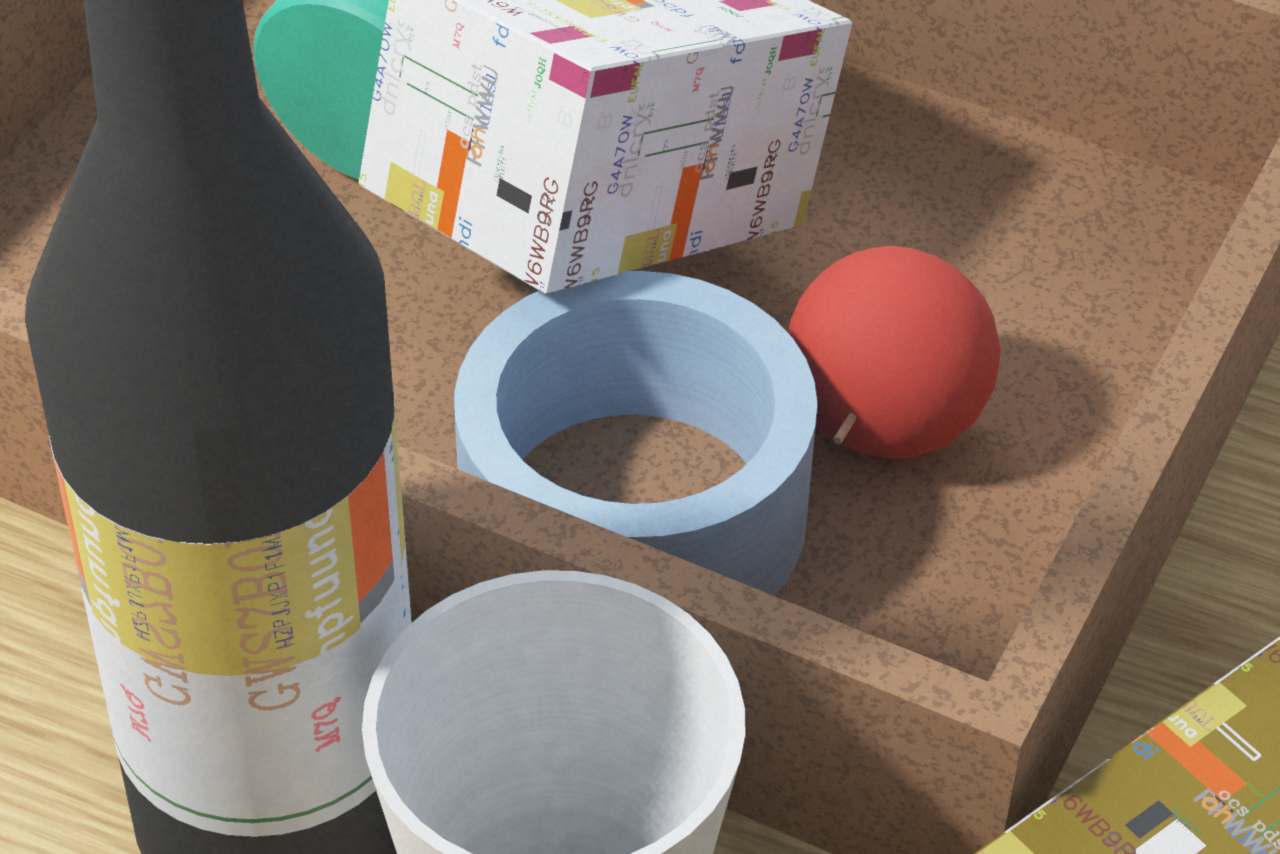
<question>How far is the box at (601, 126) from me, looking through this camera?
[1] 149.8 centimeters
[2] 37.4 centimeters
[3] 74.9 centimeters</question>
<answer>3</answer>
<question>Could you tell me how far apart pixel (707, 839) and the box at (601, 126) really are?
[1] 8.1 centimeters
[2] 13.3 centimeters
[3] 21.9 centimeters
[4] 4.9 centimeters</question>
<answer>3</answer>
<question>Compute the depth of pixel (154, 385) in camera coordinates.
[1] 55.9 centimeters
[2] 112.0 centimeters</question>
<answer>1</answer>
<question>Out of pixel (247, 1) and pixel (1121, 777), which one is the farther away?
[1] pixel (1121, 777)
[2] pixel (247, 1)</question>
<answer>2</answer>
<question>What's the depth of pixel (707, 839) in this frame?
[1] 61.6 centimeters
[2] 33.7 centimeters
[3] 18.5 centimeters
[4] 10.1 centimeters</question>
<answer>1</answer>
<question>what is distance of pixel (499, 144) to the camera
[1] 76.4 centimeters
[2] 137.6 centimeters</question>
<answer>1</answer>
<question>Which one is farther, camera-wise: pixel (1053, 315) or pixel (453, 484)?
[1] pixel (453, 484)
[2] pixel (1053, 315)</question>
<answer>2</answer>
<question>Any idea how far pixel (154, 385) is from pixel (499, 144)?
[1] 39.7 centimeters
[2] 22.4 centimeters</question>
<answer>2</answer>
